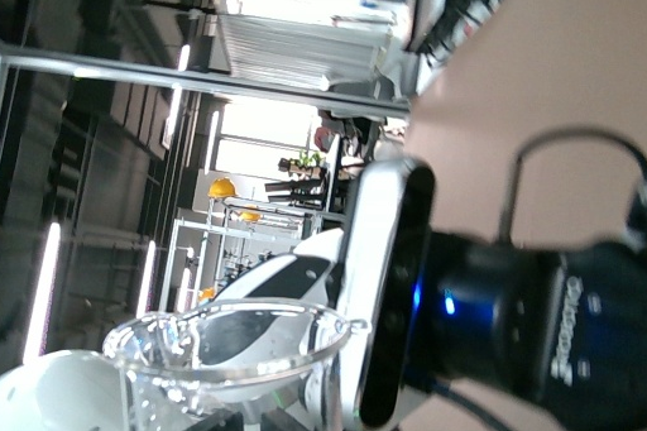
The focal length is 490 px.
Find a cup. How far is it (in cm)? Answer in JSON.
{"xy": [233, 403], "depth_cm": 9.6}
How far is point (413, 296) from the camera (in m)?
0.19
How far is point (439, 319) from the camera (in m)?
0.21
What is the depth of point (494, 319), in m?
0.19
